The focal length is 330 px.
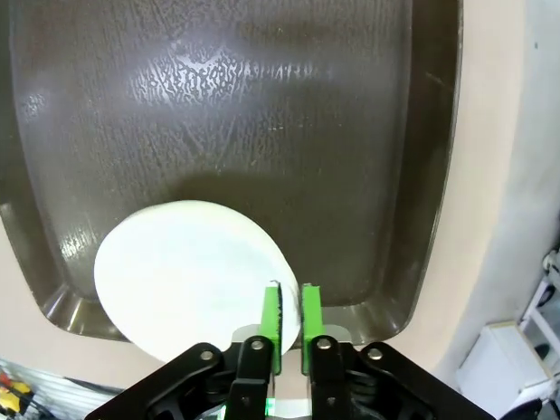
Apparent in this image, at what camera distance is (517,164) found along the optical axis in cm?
105.3

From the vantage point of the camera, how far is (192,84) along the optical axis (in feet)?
0.53

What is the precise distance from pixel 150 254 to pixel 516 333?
1999mm

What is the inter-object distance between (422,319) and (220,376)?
0.21 m

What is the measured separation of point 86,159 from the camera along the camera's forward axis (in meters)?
0.18

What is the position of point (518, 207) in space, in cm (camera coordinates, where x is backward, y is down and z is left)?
(-114.2, -1.5, -101.9)

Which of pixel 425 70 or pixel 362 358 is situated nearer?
pixel 362 358

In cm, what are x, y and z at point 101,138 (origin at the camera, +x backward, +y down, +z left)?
(-17.3, -4.3, 10.7)

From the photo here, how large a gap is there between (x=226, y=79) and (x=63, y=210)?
0.472 ft

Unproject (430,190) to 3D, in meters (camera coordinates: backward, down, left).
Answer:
(-0.169, -0.011, -0.083)

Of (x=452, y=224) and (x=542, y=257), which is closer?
(x=452, y=224)

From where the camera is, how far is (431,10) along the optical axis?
0.14 metres

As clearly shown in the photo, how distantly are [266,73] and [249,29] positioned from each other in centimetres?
2.6

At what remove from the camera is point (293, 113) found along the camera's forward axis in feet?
0.56

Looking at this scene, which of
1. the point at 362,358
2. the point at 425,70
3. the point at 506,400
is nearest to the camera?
the point at 362,358

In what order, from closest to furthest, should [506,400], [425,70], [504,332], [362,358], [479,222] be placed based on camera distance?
[362,358]
[425,70]
[479,222]
[506,400]
[504,332]

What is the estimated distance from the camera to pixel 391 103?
0.17 meters

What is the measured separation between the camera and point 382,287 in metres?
0.22

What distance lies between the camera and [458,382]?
163.4 centimetres

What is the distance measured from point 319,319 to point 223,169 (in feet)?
0.34

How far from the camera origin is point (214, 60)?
0.516ft

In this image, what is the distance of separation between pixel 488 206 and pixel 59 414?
984mm

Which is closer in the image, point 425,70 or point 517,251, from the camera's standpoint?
point 425,70
